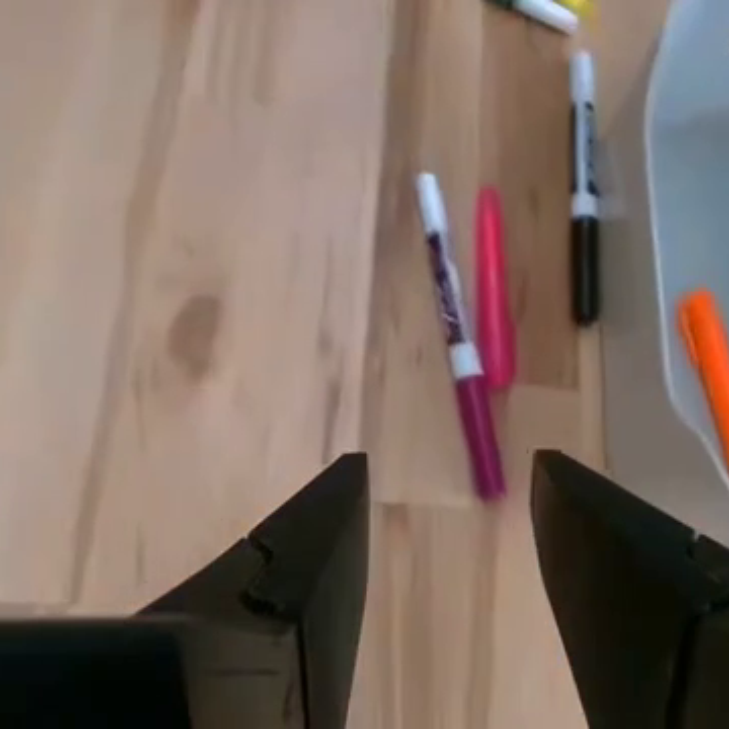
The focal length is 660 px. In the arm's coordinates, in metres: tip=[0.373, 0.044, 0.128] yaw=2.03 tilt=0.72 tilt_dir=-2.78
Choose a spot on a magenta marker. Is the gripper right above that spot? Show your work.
Magenta marker: pixel (458, 347)
Spot straight below the gripper: (393, 548)
Offset right in the image ≈ 0.024 m
Offset up in the image ≈ 0.074 m
Image right, in the arm's axes = (cos(yaw), sin(yaw)) = (cos(2.03), sin(2.03)) = (-0.443, 0.896)
Image up, in the arm's axes = (-sin(yaw), cos(yaw)) = (-0.896, -0.443)
Move = offset right × image right + offset up × image up = 0.024 × (-0.443, 0.896) + 0.074 × (-0.896, -0.443) = (-0.077, -0.011) m
Goal = tip + move = (0.373, 0.044) + (-0.077, -0.011) = (0.296, 0.033) m
Distance to move = √((-0.077)² + (-0.011)²) = 0.078 m
Lined up (within 0.02 m)? 0.078 ≥ 0.02, so no
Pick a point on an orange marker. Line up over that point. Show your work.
Orange marker: pixel (721, 395)
Spot straight below the gripper: (393, 548)
Offset right in the image ≈ 0.131 m
Offset up in the image ≈ 0.060 m
Image right, in the arm's axes = (cos(yaw), sin(yaw)) = (cos(2.03), sin(2.03)) = (-0.443, 0.896)
Image up, in the arm's axes = (-sin(yaw), cos(yaw)) = (-0.896, -0.443)
Move = offset right × image right + offset up × image up = 0.131 × (-0.443, 0.896) + 0.060 × (-0.896, -0.443) = (-0.112, 0.091) m
Goal = tip + move = (0.373, 0.044) + (-0.112, 0.091) = (0.261, 0.135) m
Distance to move = √((-0.112)² + 0.091²) = 0.144 m
Already lined up (within 0.02 m)? 0.144 ≥ 0.02, so no
